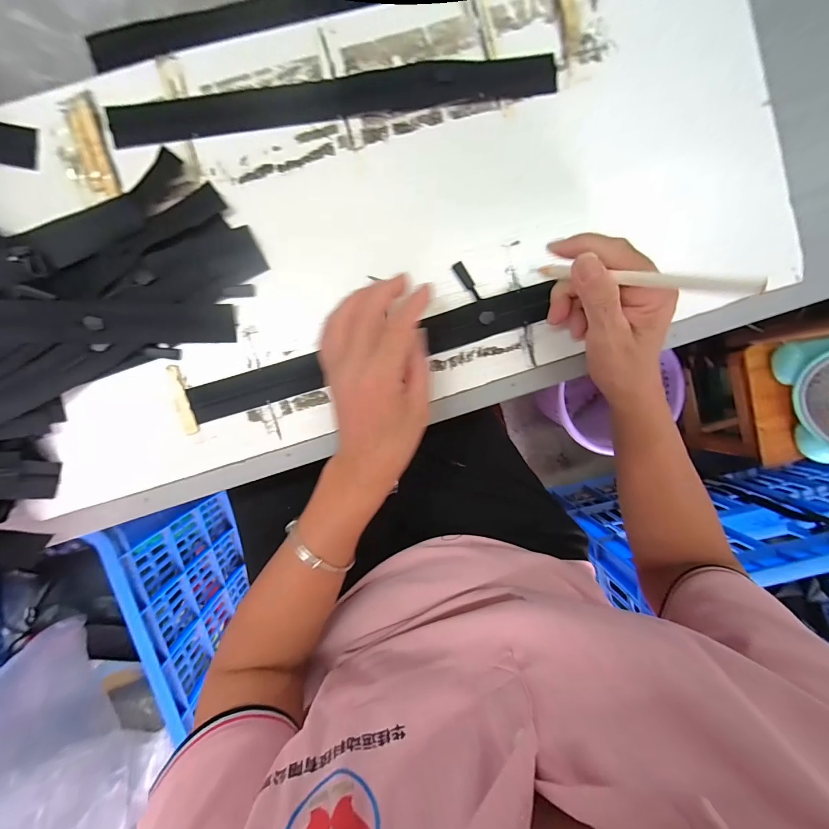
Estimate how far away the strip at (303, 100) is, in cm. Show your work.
Edges: (109, 126), (556, 71)
Physical size ≈ 35.9 cm
Size in the image = √((556 - 109)² + (126 - 71)²) = 450 px
Focal length ≈ 370 px
Distance from the camera = focal length × physical size / size in the image = 370 × 35.9 / 450 = 29.5 cm
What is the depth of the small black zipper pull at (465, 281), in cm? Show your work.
Edges: (455, 263), (478, 301)
Physical size ≈ 3.7 cm
Size in the image = √((478 - 455)² + (301 - 263)²) = 44 px
Distance from the camera = focal length × physical size / size in the image = 370 × 3.7 / 44 = 31.1 cm
